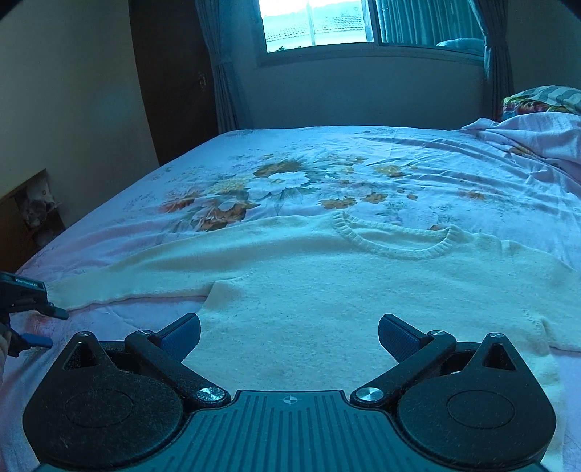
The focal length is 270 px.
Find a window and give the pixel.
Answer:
(319, 25)

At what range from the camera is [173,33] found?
1.57 meters

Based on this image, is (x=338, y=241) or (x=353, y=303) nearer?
(x=353, y=303)

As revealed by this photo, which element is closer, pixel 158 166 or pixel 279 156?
pixel 279 156

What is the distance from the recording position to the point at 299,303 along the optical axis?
263mm

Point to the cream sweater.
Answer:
(327, 291)

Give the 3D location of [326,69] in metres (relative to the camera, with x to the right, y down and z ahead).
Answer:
(0.249, -1.230, 1.527)

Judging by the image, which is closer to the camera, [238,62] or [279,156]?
[279,156]

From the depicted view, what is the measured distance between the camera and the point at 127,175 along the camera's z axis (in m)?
2.18

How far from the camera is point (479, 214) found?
36.0 centimetres

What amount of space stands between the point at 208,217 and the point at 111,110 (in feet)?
7.63

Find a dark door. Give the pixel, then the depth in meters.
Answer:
(170,73), 1.828 meters

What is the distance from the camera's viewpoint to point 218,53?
5.036 ft

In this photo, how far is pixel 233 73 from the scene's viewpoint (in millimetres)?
1667

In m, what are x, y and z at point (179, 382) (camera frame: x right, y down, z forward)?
(-0.029, 0.035, 0.061)

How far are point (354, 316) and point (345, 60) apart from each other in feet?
6.01

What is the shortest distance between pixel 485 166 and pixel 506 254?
0.41 meters

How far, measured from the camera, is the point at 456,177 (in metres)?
0.49

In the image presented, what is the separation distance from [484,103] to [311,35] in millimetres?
1331

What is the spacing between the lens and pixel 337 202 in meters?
0.45
